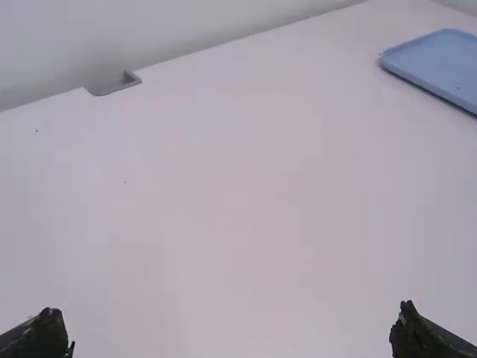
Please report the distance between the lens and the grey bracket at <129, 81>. About 436 mm from the camera.
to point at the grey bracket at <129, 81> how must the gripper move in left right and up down 127 mm left and 30 mm up should do it.
